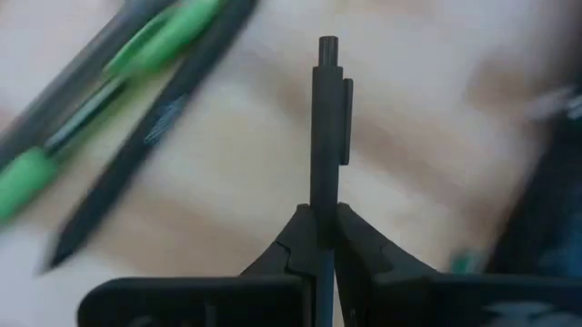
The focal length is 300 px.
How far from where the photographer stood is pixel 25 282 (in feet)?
0.369

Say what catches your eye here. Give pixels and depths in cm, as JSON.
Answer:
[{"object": "dark pen", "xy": [326, 127], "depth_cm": 9.7}]

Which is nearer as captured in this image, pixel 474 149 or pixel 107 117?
pixel 107 117

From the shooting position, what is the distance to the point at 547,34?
0.518 feet

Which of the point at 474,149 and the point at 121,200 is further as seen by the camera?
the point at 474,149

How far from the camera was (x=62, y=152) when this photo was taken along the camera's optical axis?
107mm

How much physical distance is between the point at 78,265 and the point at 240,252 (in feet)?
0.209

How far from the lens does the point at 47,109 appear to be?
11.1 cm

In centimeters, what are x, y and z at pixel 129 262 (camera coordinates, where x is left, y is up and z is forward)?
(6.7, -3.9, 12.0)

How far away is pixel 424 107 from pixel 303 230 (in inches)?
3.93

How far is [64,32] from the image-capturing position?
0.362ft

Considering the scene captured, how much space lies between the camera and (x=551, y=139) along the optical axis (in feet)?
0.527

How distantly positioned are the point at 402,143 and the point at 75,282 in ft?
0.505

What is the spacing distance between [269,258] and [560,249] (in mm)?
153

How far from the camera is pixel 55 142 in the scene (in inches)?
4.18

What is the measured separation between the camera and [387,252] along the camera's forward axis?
69mm

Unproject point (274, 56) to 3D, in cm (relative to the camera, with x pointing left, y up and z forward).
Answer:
(0.8, 4.7, 12.8)
